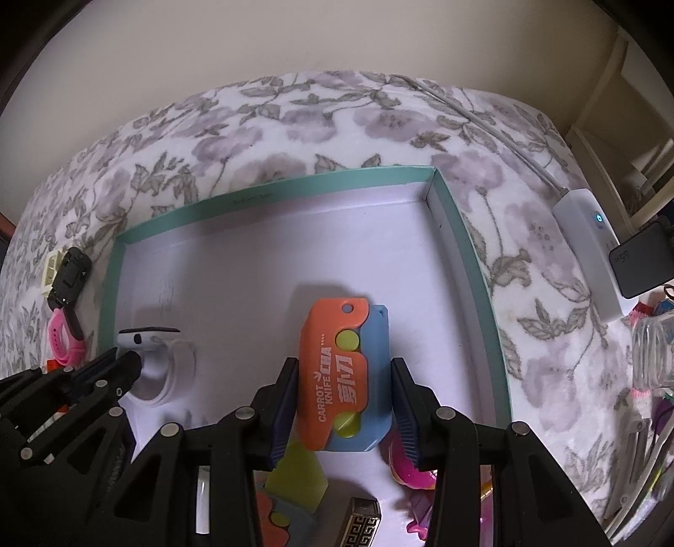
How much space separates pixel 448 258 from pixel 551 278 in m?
0.089

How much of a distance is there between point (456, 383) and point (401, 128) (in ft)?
0.659

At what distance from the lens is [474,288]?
0.395ft

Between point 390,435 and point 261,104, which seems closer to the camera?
point 390,435

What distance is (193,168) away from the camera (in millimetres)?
180

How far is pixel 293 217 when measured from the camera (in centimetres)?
15.6

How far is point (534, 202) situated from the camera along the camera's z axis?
16.2 centimetres

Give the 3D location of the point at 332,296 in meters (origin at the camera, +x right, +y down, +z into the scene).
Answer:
(-0.005, 0.000, 0.141)

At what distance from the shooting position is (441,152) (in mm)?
176

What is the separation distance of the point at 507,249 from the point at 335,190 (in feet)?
0.397

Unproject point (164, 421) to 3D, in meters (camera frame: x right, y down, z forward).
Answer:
(-0.110, 0.078, 0.120)

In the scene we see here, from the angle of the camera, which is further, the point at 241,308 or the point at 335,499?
the point at 241,308

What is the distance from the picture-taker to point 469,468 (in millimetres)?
50

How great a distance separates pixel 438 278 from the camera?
0.142m

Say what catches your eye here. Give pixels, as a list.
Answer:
- white power strip [590, 248]

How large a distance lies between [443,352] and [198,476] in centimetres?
12.6

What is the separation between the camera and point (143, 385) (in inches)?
4.96

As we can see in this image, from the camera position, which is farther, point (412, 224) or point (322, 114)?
point (322, 114)
